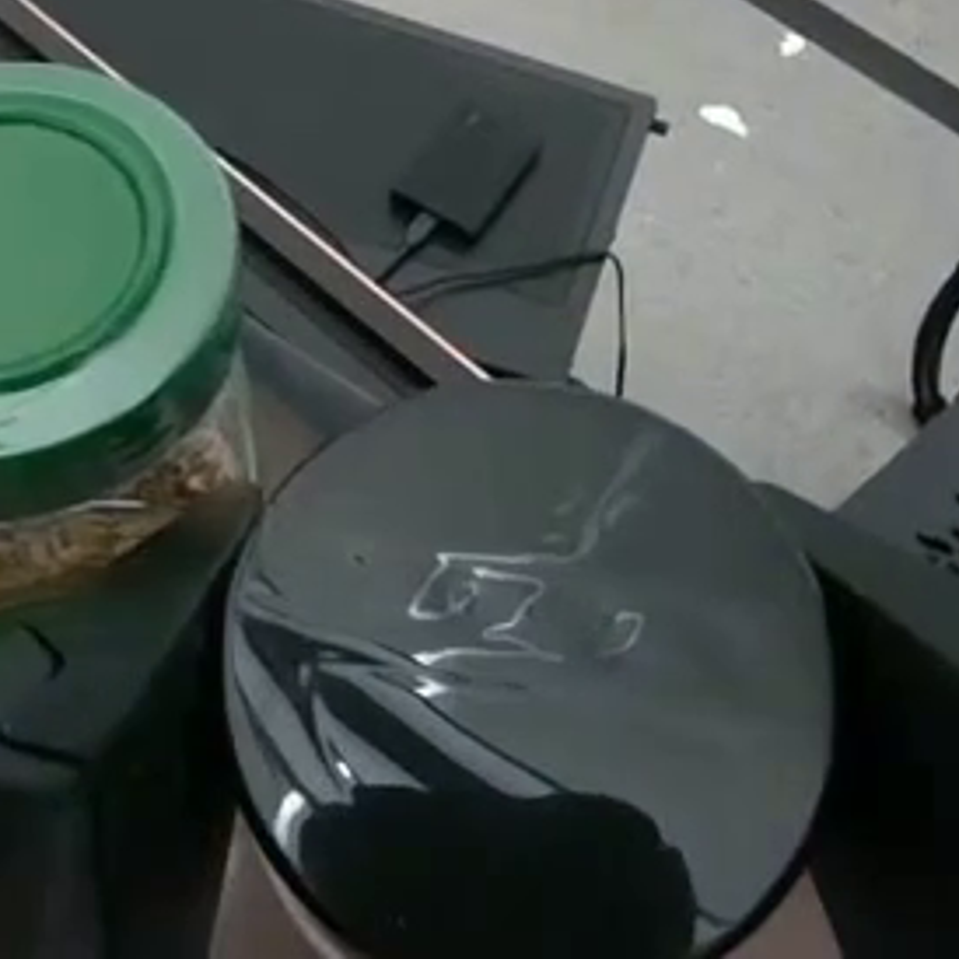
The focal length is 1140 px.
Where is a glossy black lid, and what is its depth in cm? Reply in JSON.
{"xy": [533, 666], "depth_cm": 7.7}
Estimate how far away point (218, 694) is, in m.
0.08
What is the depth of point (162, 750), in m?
0.07
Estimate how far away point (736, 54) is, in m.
1.49
